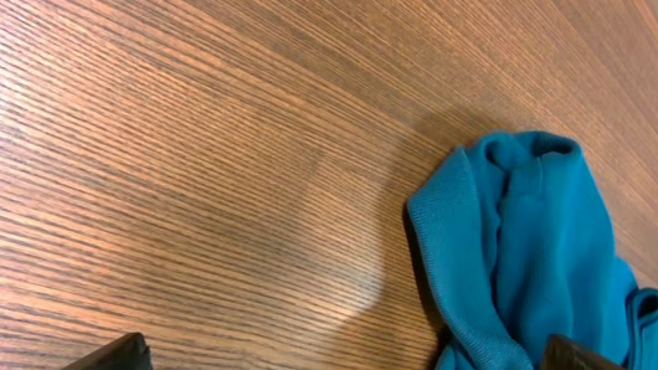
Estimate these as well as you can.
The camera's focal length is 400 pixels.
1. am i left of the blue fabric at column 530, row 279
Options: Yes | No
Yes
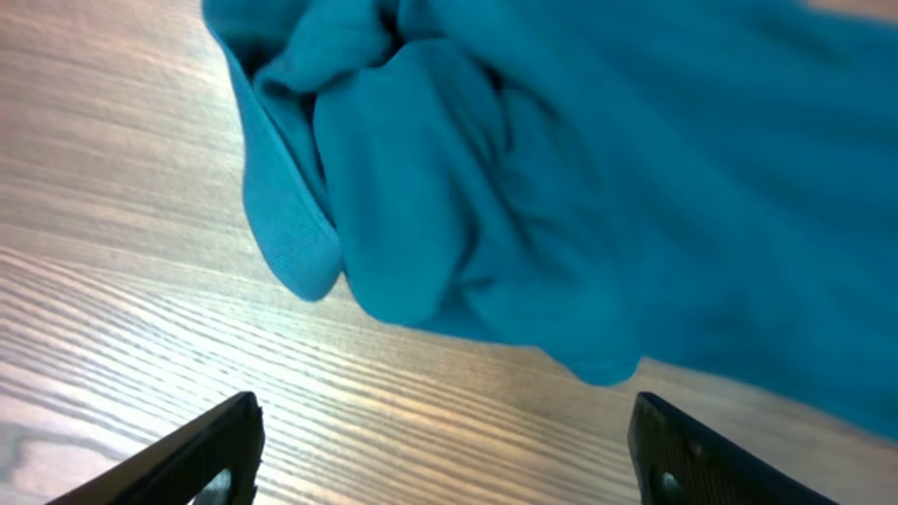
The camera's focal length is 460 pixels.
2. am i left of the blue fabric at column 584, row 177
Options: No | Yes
Yes
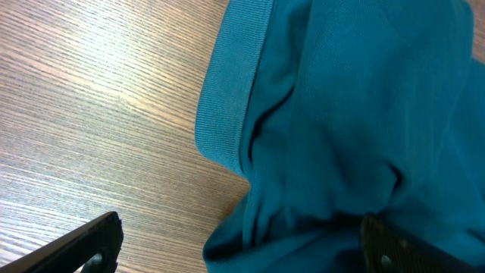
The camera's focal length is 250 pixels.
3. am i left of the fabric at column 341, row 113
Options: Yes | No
Yes
